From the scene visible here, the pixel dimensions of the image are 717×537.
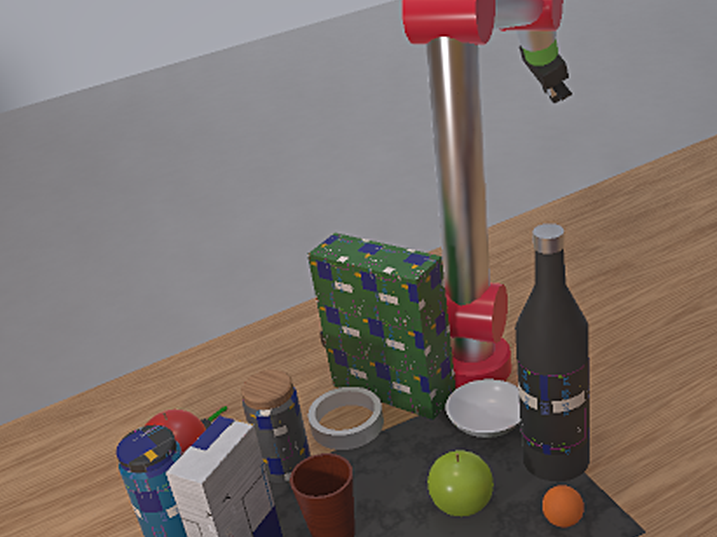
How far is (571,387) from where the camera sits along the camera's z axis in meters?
0.940

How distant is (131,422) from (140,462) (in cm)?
28.8

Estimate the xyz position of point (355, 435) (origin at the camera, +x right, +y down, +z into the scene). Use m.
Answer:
(-0.004, 0.203, 1.090)

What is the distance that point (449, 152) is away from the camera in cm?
102.4

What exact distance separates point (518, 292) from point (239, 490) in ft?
2.013

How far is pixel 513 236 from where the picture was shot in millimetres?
1492

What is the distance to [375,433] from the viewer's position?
1110 millimetres

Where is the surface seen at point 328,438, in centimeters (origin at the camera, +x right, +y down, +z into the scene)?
(-3.6, 20.8, 109.7)

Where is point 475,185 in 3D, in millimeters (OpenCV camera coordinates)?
(136, -96, 1044)

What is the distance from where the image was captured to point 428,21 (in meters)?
0.954

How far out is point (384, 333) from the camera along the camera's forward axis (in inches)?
43.14

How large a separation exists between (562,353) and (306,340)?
0.491 meters

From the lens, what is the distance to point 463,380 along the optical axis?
114.9 cm

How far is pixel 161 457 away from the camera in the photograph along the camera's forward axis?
934 millimetres

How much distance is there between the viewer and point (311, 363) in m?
1.264
